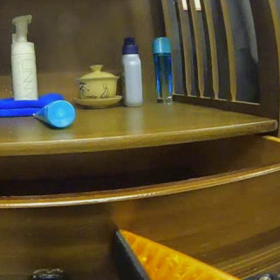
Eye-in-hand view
### Which one is more distant from the lens: the blue bottle seen at (x=162, y=70) or the blue cloth seen at (x=8, y=105)?
The blue bottle.

### The light blue tube seen at (x=57, y=114) or the white pump bottle seen at (x=23, y=59): which one is nearer the camera?
The light blue tube.

### Camera-to-surface at (x=31, y=66) range? A rough figure will do.
~451 millimetres.

### Which one is more distant from the lens: the surface at (x=254, y=3) or the small lidded cup seen at (x=98, y=84)?
The small lidded cup seen at (x=98, y=84).

### The wooden cabinet seen at (x=257, y=18) is how far from the camera? A rough figure will do.
~308 millimetres.

### What's the distance to the surface at (x=209, y=116) from the camera position? A rough figure will do.
~368 millimetres.

### Give me the depth of the surface at (x=223, y=105). A rough figure will do.
~423 millimetres.

